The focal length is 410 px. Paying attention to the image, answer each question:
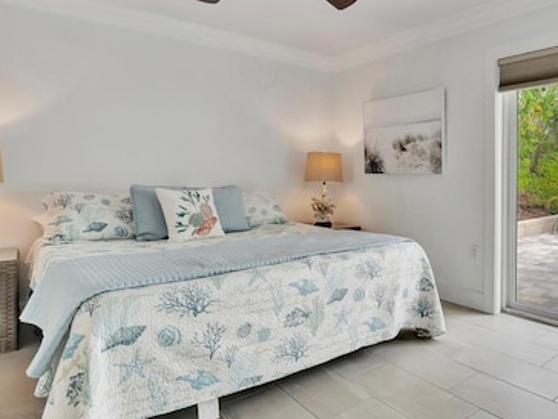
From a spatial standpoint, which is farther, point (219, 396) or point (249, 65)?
point (249, 65)

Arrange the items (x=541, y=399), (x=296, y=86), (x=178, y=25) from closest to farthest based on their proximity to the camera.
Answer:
(x=541, y=399), (x=178, y=25), (x=296, y=86)

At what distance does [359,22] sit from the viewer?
11.1ft

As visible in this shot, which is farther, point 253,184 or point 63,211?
point 253,184

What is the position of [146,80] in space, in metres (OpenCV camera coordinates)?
(-1.08, -1.12, 3.70)

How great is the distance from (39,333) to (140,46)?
2287 millimetres

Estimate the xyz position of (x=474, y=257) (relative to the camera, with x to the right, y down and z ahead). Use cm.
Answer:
(162, 40, 317)

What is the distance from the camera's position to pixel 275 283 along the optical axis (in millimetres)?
2150

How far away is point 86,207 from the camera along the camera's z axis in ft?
10.3

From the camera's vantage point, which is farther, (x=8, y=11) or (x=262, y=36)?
(x=262, y=36)

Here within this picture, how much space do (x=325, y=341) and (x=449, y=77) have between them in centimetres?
241

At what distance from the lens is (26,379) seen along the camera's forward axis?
262 centimetres

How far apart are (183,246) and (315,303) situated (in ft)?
3.15

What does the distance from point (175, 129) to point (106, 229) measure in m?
1.14

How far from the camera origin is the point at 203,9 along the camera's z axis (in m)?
3.40

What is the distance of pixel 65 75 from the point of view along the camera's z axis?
3.44 m

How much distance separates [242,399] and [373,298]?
0.88 meters

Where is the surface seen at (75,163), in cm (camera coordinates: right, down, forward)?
(-151, -38, 353)

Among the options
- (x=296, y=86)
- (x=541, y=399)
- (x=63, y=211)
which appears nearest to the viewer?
(x=541, y=399)

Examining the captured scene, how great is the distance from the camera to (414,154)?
3.60 meters

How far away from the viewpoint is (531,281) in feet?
10.1

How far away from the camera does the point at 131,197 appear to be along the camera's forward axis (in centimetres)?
328

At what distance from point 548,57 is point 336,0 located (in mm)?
1629
